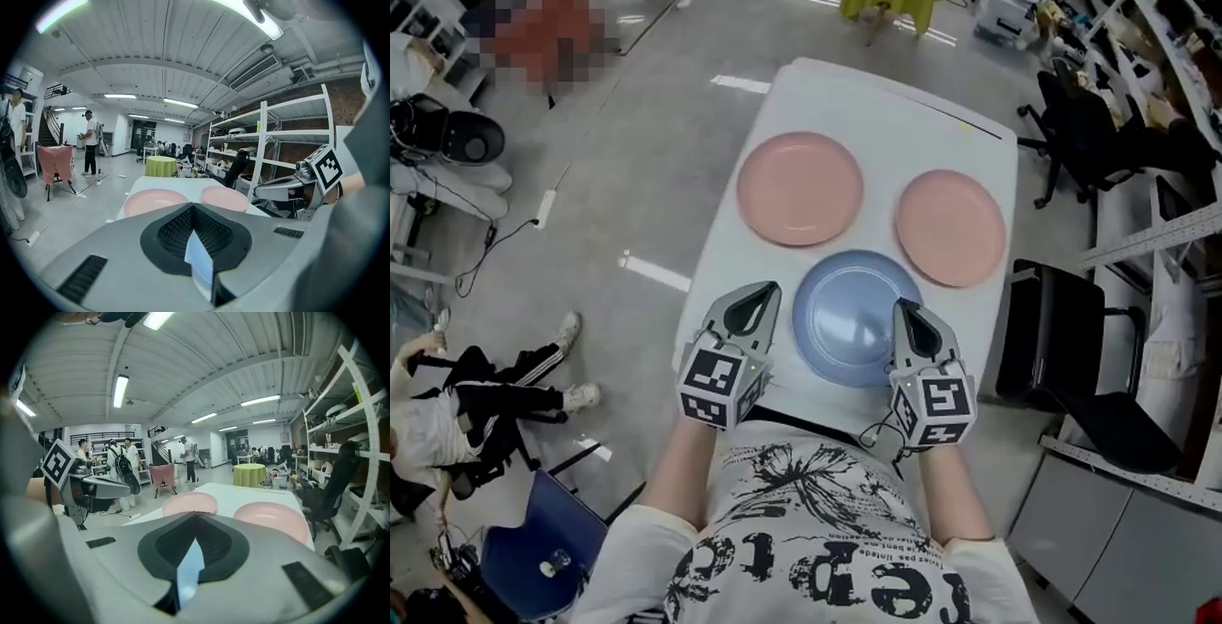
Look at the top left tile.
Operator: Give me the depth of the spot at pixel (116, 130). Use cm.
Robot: The depth is 411.2 centimeters.
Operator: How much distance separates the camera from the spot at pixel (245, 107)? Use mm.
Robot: Maybe 2462 millimeters.
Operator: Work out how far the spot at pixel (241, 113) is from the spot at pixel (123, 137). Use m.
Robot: 6.627 meters
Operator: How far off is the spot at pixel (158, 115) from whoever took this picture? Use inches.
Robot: The camera is 204.8 inches from the spot at pixel (158, 115).
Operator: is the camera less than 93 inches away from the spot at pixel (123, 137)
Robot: no
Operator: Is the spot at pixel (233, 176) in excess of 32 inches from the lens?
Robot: yes
